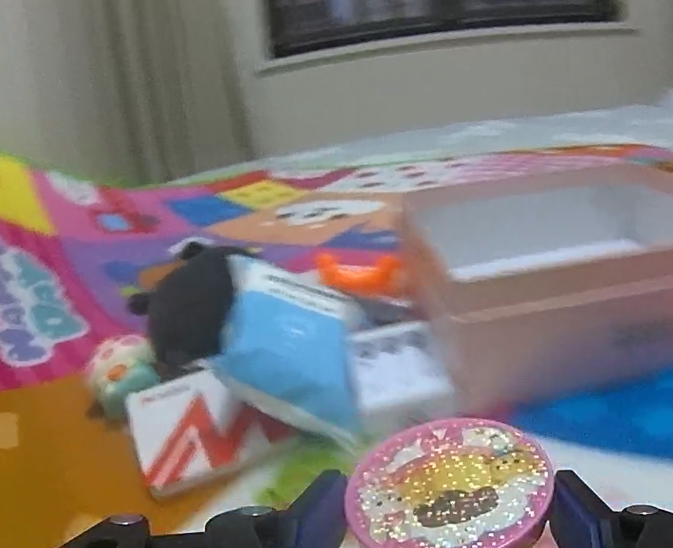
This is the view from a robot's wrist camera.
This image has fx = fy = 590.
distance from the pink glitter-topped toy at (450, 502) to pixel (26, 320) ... 39.5 centimetres.
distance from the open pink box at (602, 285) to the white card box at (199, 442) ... 20.4 centimetres.
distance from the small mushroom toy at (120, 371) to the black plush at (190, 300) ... 5.9 centimetres.
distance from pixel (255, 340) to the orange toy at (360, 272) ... 14.9 centimetres.
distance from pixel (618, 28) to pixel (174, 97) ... 165.5 centimetres.
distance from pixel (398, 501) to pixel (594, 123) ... 109.4 centimetres.
